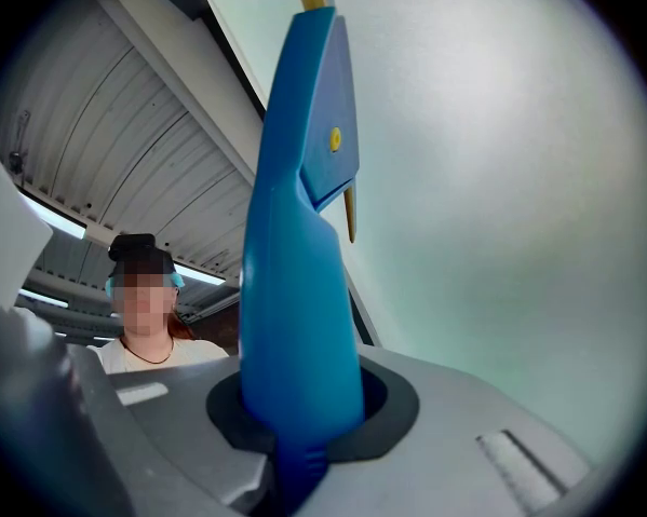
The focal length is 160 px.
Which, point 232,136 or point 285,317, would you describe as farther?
point 232,136

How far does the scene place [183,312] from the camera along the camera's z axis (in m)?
3.331

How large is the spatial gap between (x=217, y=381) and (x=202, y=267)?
326.2cm

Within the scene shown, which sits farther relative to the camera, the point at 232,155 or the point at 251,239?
the point at 232,155

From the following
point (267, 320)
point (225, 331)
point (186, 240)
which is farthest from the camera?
point (225, 331)

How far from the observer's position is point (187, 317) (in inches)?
132.86

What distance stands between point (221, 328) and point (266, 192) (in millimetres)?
4551

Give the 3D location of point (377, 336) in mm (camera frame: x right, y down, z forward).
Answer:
(387, 555, 1073)

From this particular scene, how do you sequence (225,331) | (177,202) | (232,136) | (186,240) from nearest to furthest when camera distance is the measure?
(232,136), (177,202), (186,240), (225,331)

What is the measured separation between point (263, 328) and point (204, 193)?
202.9 cm

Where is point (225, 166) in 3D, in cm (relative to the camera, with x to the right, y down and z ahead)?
(-96.5, -91.1, 134.4)

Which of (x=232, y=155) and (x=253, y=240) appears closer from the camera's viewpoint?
(x=253, y=240)

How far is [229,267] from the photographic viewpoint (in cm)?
290.3

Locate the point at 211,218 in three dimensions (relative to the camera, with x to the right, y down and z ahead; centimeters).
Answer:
(-141.4, -50.8, 179.0)

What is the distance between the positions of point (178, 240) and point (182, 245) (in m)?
0.136

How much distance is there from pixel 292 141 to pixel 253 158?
58.77 inches

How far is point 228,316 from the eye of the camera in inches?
138.88

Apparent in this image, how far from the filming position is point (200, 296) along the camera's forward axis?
3333 millimetres

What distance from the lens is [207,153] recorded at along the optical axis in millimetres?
1150

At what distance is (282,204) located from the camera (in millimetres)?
60

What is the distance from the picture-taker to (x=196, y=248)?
6.838 feet

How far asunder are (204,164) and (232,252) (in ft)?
5.247

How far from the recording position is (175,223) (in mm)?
1561
